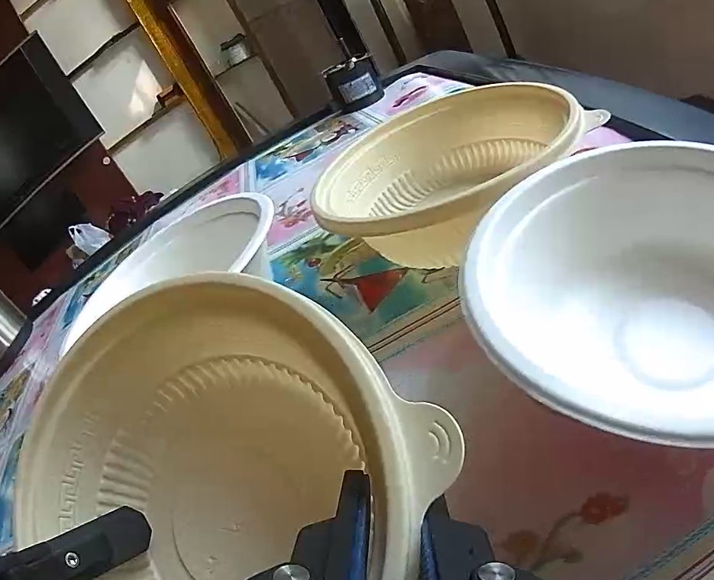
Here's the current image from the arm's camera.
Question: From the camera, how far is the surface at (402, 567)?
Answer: about 7.9 cm

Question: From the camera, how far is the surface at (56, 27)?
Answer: about 171.3 cm

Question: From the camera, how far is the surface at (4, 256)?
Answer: about 213.0 cm

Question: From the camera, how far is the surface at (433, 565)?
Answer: about 7.3 cm

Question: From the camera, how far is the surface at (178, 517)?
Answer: about 15.1 cm

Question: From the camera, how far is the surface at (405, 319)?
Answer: about 21.0 cm

